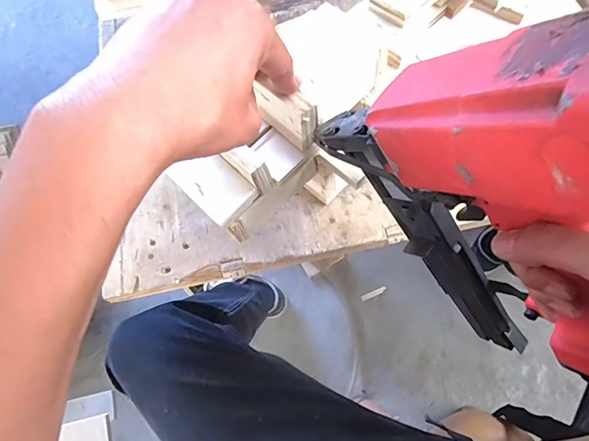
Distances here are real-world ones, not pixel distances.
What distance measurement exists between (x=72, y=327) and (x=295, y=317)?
2.878 ft

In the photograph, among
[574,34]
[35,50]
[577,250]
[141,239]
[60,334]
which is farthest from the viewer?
[35,50]

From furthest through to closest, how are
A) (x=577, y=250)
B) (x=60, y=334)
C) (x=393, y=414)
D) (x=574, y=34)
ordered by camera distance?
1. (x=393, y=414)
2. (x=577, y=250)
3. (x=60, y=334)
4. (x=574, y=34)

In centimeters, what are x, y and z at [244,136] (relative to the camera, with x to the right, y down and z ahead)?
(-2.8, -4.8, 23.6)

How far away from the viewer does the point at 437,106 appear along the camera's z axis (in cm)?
18.6

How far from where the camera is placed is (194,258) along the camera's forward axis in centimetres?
43.3

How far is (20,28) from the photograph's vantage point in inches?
57.51

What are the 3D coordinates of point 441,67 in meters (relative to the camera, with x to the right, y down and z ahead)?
(0.074, -0.077, 0.204)

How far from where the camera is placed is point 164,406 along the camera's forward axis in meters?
0.454

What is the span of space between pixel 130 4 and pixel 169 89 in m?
0.393

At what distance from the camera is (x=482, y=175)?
184mm

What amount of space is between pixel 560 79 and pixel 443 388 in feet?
3.205

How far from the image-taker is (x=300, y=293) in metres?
1.050

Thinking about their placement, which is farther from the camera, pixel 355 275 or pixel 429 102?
pixel 355 275

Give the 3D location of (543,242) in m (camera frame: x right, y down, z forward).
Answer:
(0.128, 0.012, 0.206)

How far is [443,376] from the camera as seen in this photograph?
972mm

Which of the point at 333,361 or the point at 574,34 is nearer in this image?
the point at 574,34

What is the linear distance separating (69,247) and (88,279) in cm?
1.8

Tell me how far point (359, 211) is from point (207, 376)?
247 millimetres

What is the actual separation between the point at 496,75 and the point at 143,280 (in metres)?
0.375

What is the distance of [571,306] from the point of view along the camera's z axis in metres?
0.236

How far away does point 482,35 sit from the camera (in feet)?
1.791

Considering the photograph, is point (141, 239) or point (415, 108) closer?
point (415, 108)
